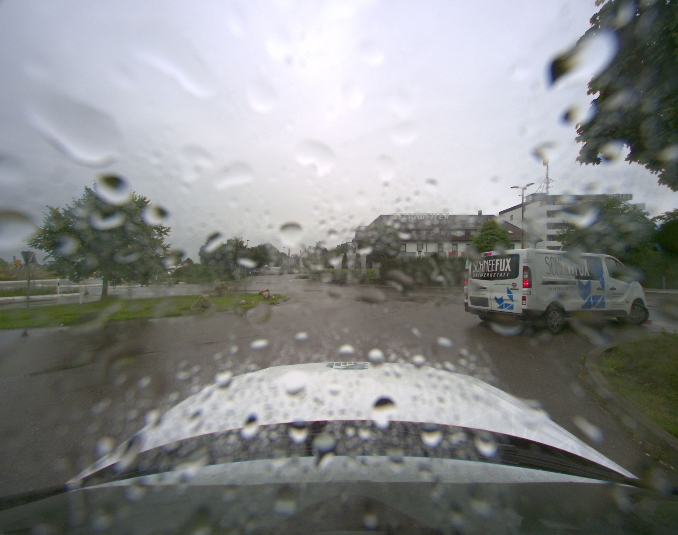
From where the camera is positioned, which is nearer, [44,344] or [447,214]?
[44,344]

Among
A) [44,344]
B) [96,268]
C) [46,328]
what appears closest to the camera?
[44,344]

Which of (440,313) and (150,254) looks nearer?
(440,313)

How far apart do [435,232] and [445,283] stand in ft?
83.2

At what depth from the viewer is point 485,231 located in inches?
1043

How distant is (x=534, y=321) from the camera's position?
5.78 meters

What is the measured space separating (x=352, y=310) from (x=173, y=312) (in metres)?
6.34

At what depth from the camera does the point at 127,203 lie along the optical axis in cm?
1120

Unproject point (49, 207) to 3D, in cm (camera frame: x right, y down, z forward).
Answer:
(-1175, -230, 1013)

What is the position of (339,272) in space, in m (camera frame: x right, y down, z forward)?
(-0.47, 0.73, 28.72)

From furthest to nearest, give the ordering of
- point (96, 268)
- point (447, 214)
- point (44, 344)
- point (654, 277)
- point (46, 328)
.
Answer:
point (447, 214)
point (654, 277)
point (96, 268)
point (46, 328)
point (44, 344)

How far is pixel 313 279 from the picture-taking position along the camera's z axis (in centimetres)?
3443

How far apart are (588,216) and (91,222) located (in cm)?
3706

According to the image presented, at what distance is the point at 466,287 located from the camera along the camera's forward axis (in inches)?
275

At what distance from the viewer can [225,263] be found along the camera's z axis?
35921mm

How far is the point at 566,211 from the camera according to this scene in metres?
61.4

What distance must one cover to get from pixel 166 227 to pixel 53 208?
3.94 m

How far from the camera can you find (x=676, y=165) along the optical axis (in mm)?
2835

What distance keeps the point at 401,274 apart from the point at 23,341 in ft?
80.7

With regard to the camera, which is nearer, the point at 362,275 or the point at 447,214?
the point at 362,275

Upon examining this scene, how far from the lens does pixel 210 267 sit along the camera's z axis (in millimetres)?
38418

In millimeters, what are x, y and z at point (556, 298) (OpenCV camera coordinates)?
(4887, 732, 5830)

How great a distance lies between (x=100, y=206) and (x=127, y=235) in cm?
185
